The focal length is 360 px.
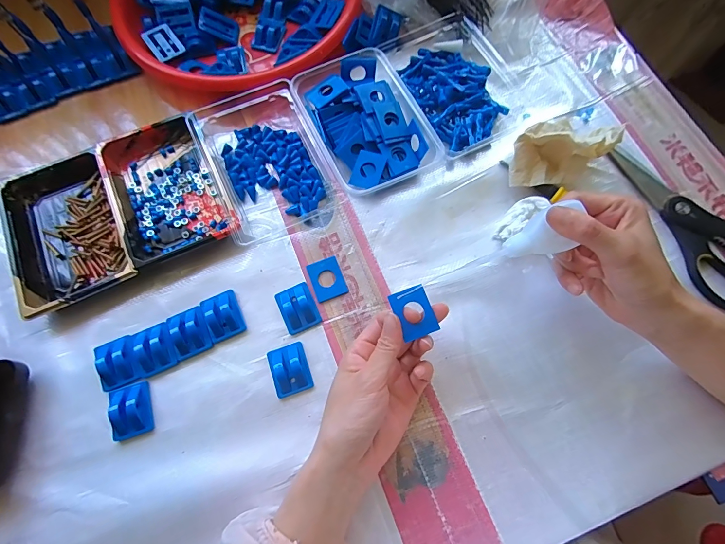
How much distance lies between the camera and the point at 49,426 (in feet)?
1.06

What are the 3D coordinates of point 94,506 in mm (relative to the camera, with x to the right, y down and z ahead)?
(-226, 197, 303)

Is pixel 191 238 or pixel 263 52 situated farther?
pixel 263 52

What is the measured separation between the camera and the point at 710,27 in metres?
1.08

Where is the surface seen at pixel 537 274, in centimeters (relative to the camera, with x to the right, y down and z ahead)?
(17.6, 0.3, 36.1)

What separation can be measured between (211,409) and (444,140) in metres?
0.36

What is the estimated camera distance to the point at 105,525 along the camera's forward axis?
11.73 inches

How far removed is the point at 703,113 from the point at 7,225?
203.2 cm

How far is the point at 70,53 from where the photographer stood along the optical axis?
0.45 m

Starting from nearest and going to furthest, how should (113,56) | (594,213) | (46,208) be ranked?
(594,213), (46,208), (113,56)

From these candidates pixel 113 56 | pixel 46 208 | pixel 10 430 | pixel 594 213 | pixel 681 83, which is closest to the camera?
pixel 594 213

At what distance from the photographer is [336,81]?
1.331 ft

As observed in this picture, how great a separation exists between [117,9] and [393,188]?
0.41 m

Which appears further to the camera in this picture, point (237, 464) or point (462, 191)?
point (462, 191)

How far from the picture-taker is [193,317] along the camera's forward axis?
0.34 meters

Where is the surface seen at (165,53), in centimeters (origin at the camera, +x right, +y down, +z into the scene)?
(-24.3, -26.9, 44.3)

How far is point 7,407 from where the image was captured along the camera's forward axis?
0.32 metres

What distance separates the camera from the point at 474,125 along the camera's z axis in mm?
406

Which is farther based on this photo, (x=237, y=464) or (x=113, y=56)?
(x=113, y=56)

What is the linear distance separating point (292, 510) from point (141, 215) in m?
0.32

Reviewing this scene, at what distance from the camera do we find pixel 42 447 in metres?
0.32

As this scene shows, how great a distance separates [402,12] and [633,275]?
0.41 meters

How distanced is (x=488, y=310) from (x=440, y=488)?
0.537 ft
